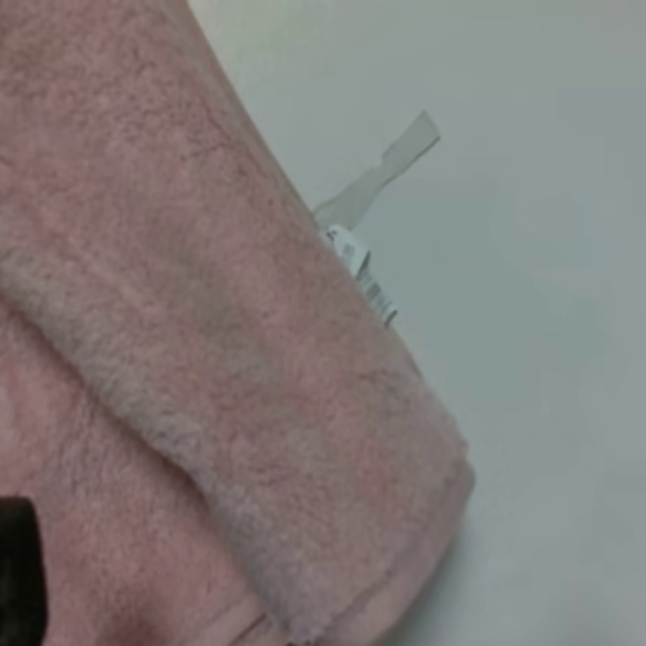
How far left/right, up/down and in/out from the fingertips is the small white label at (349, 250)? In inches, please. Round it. 0in left, 1in up and 4in forward, relative to the hand.
